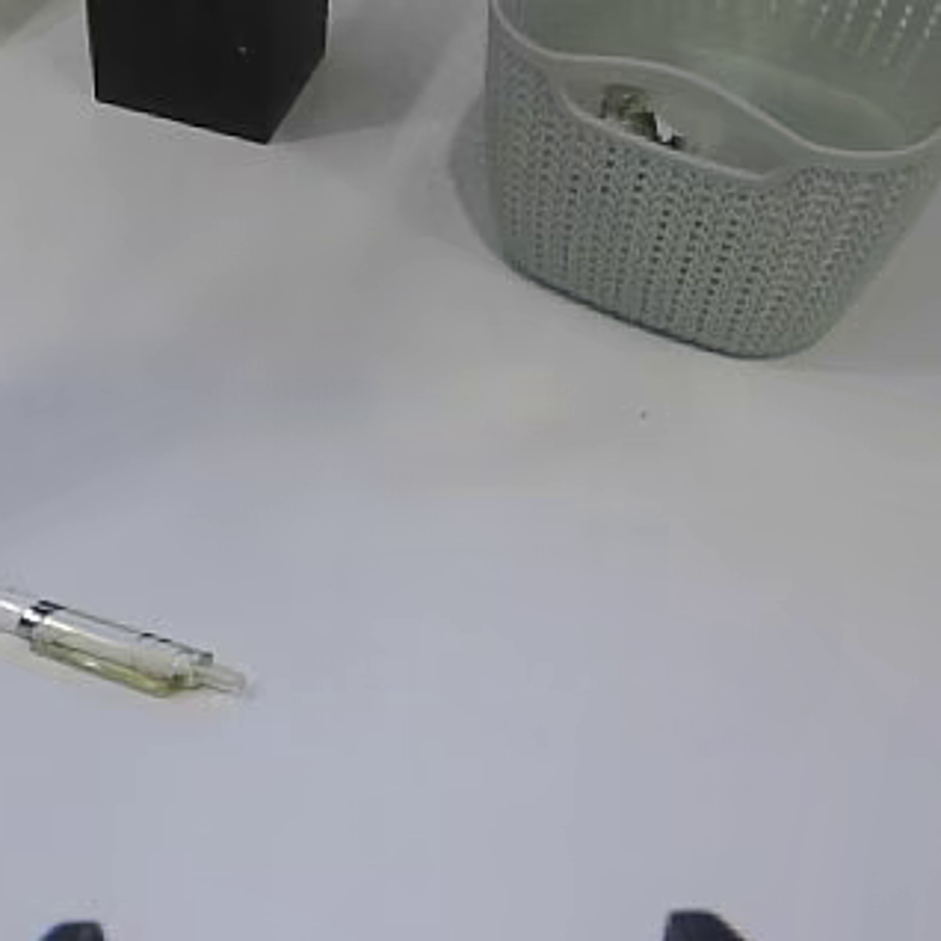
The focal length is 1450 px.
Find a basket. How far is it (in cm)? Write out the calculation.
Position in the image: (711, 164)
Endpoints: (492, 179), (936, 179)
Apparent size = 936 - 492 = 444 px
True size ≈ 14.2 cm
Depth = focal length · true size / apparent size = 1450 · 14.2 / 444 = 46.4 cm
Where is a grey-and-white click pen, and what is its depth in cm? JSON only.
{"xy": [152, 664], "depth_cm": 39.7}
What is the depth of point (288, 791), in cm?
38.5
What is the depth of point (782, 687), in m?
0.418
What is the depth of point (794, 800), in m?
0.395
